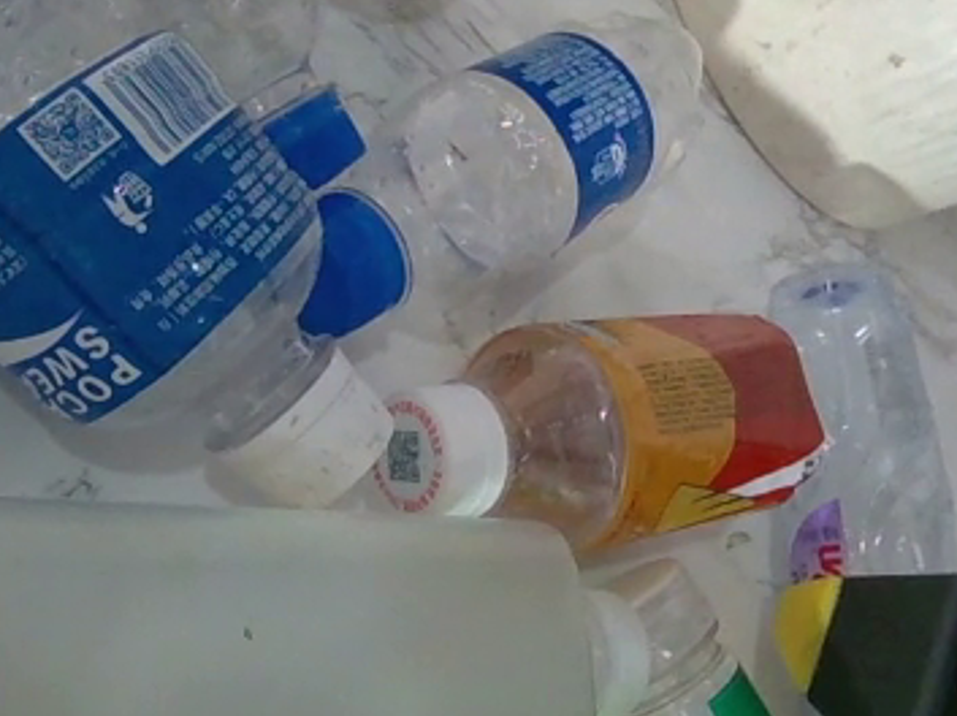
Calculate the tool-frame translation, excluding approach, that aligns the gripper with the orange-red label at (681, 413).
4.1 cm to the right / 9.1 cm down.
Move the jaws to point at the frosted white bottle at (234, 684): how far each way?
4.2 cm to the left / 6.3 cm down.
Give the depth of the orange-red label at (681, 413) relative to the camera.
About 25.9 cm.
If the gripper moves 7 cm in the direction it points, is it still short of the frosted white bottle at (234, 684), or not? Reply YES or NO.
NO.
